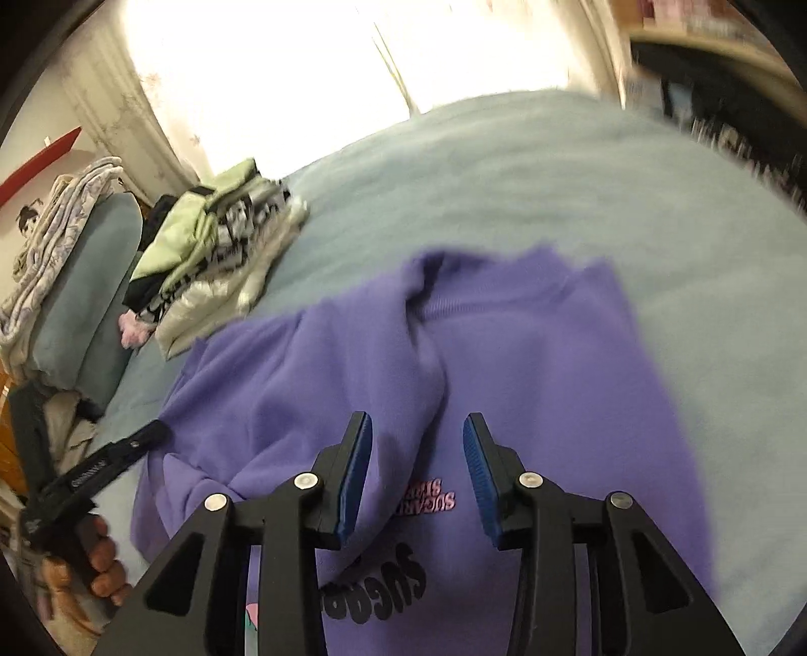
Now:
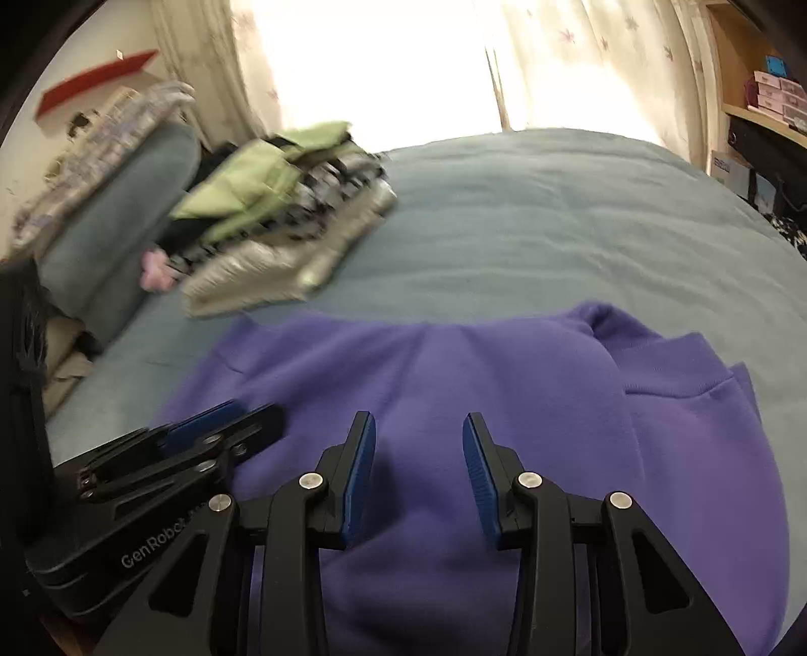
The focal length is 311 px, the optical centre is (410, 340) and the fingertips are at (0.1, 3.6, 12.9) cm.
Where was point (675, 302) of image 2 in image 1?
[549, 225]
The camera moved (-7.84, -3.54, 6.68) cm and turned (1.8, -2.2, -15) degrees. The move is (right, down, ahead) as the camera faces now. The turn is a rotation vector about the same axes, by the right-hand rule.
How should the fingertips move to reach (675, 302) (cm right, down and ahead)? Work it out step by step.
In image 1: (549, 225)
Lens distortion: too large to triangulate
Depth by eye ≈ 21.0 cm
Right of the camera ≈ 24.8 cm
Down from the camera ≈ -3.6 cm
Offset = (right, down, depth) - fingertips = (24.8, -3.6, 21.0) - (0.1, 3.6, 12.9) = (24.7, -7.2, 8.1) cm
Between the fingers? no
